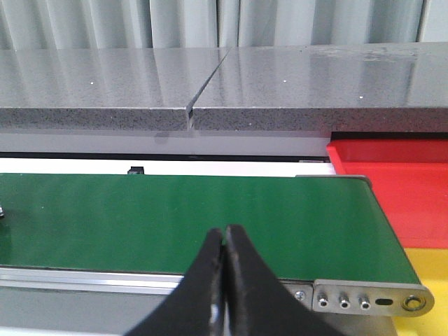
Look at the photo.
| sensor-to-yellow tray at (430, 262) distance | 331 millimeters |
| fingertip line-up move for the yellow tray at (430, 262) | 194 millimeters right, then 137 millimeters down |
